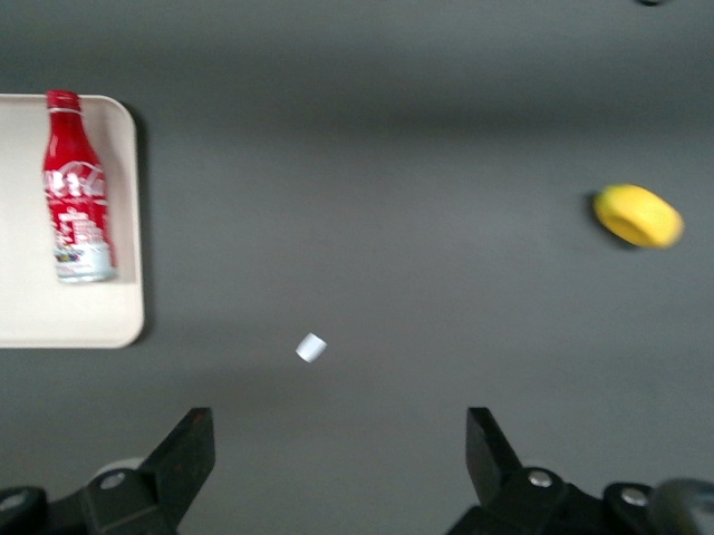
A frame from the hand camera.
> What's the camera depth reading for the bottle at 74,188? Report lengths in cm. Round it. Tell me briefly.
Maybe 42 centimetres.
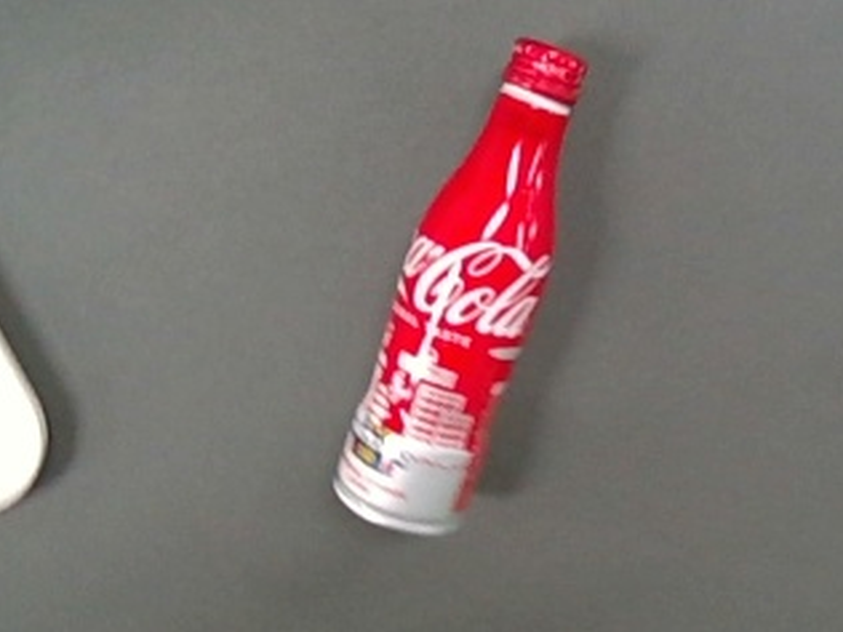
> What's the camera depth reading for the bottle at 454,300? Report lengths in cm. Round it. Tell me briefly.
Maybe 36 centimetres.
